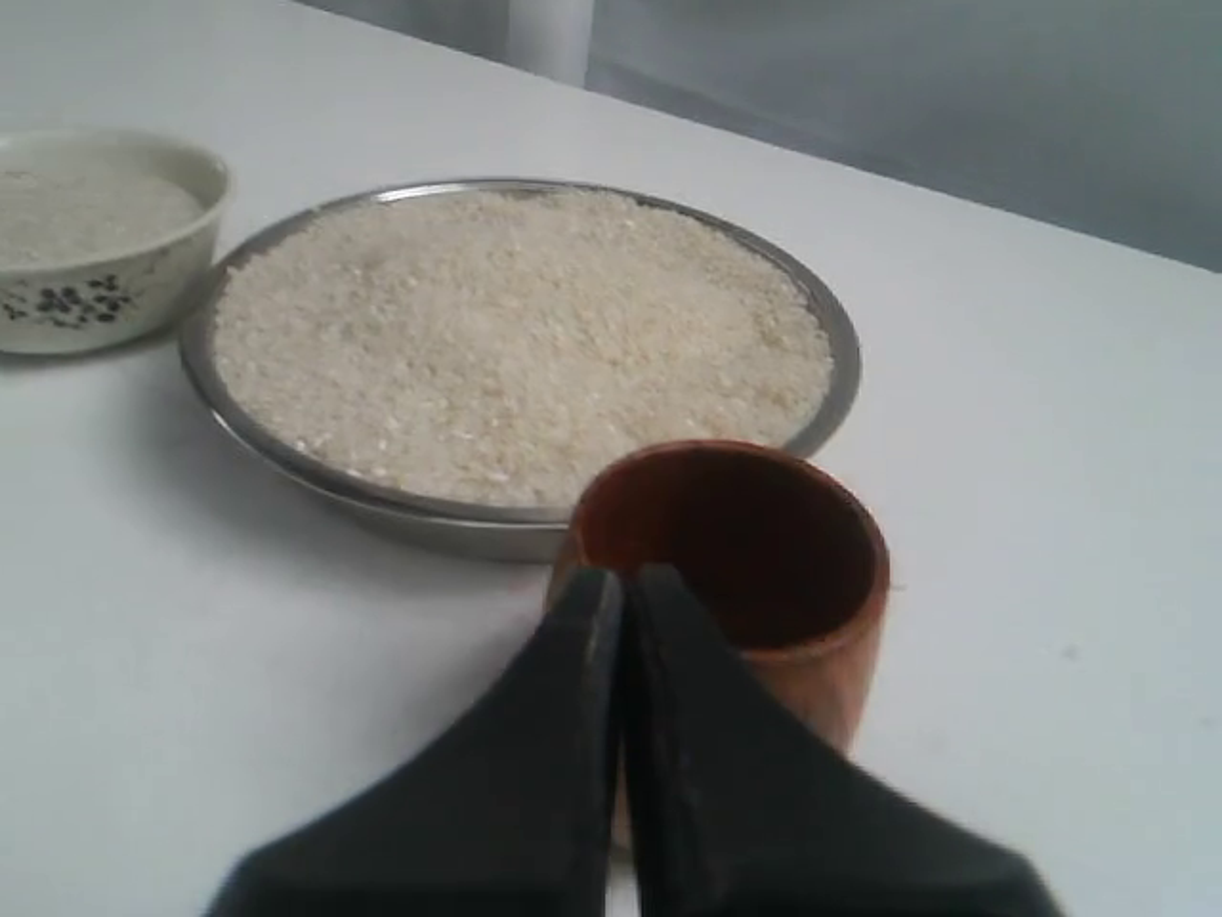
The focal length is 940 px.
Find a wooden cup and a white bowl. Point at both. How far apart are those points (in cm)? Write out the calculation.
Wooden cup: pixel (774, 545), depth ≈ 23.0 cm
White bowl: pixel (107, 297), depth ≈ 32.5 cm
Offset in the image plane ≈ 22.4 cm
Depth offset = 32.5 - 23.0 = 9.5 cm
Distance = sqrt(offset in the image plane^2 + depth offset^2) = sqrt(22.4^2 + 9.5^2) = 24.3 cm
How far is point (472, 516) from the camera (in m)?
0.254
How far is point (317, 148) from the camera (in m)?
0.535
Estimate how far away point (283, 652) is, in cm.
25.5
